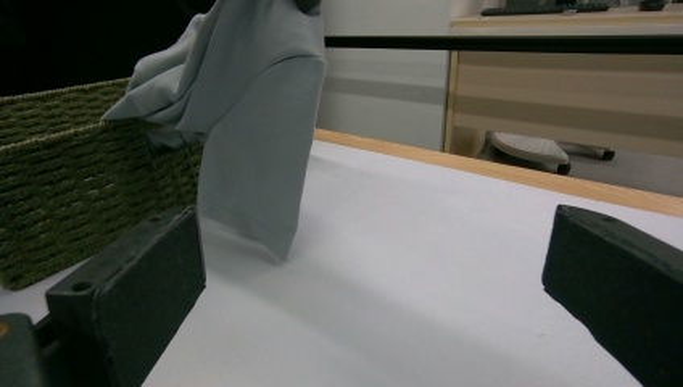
Of the two, point <244, 29> and the basket at <71, 184>, the one nearest the camera is point <244, 29>.
Ranking point <664, 183> and point <440, 281> by depth, the farther comes out as point <664, 183>.
Point <380, 279> sits 11 inches from the camera.
Of the garment at <260, 121> and point <189, 42>, the more distant from the viewpoint is point <189, 42>.
The vector from the basket at <71, 184> to the garment at <260, 121> has a length of 7 inches.
